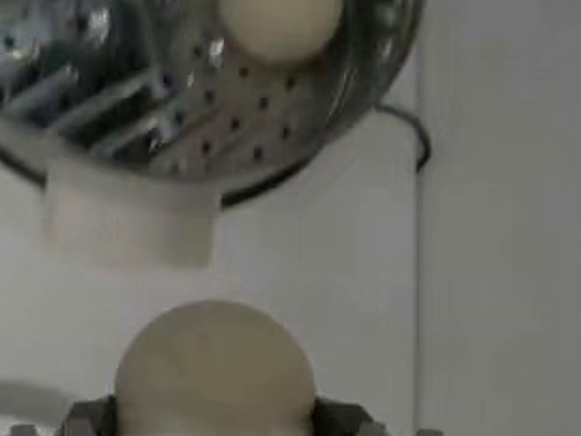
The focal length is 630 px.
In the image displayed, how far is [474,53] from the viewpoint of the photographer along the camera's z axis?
676 millimetres

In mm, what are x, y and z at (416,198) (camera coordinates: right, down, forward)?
(112, -17, 604)

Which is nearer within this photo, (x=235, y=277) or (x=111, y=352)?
(x=111, y=352)

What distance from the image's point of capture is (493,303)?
60.5cm

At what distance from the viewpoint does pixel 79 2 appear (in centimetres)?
36.0

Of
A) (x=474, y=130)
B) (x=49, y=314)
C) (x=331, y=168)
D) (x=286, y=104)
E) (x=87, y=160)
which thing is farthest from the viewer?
(x=474, y=130)

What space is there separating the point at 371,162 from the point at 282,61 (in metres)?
0.211

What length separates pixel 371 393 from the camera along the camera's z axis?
0.535 m

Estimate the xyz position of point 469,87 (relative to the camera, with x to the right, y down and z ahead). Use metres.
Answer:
(0.171, -0.126, 0.662)

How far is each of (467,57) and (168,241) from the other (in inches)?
18.31

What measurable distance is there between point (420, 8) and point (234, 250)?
0.238 m

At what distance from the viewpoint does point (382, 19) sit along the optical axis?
14.43 inches

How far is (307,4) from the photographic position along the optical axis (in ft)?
1.259

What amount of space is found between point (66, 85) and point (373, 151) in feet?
1.062

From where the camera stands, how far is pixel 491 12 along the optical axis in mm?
699

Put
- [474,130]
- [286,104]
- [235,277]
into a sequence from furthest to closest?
[474,130] → [235,277] → [286,104]

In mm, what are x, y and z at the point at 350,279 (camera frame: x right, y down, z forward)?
(50, 54, 555)

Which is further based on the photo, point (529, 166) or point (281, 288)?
point (529, 166)

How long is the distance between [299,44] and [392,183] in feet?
0.760

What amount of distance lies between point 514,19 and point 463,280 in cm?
29.2

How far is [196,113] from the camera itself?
0.375 m

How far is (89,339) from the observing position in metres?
0.452

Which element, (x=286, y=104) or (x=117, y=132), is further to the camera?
(x=286, y=104)
